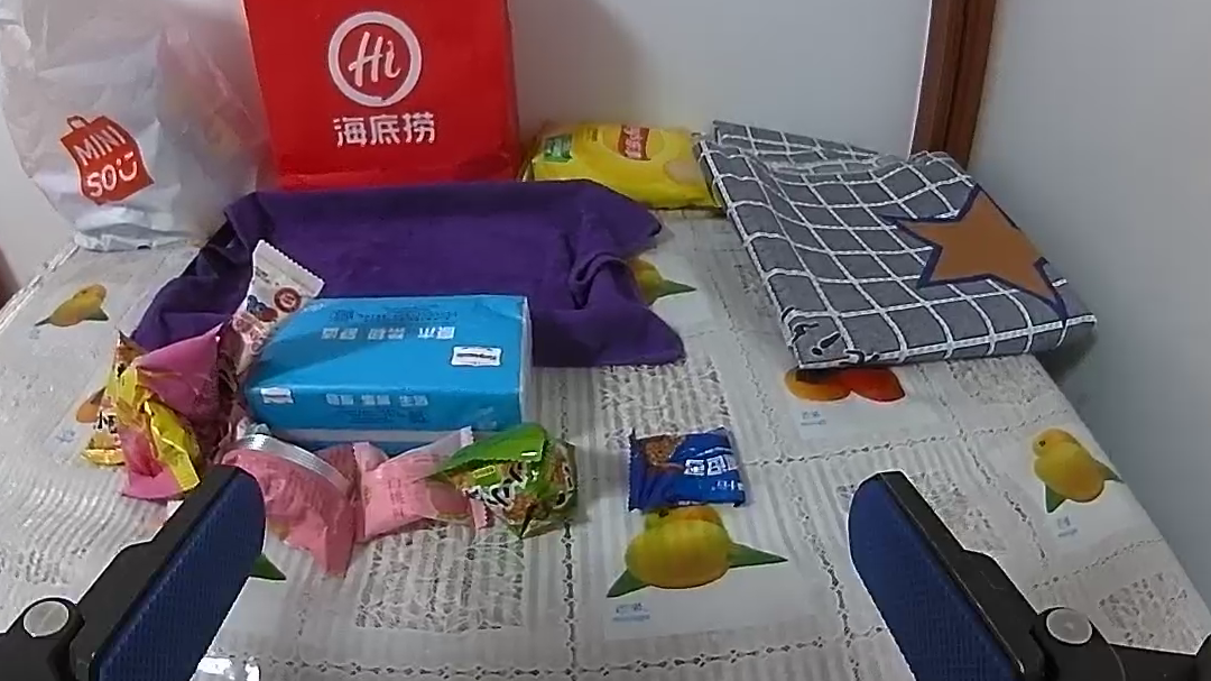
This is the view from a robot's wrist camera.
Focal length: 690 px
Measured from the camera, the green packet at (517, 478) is 31.4 centimetres away.
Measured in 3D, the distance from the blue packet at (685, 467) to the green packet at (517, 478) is 9.4 centimetres.
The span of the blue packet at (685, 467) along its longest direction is 6.1 centimetres.
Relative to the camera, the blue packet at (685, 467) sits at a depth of 35.0 centimetres.
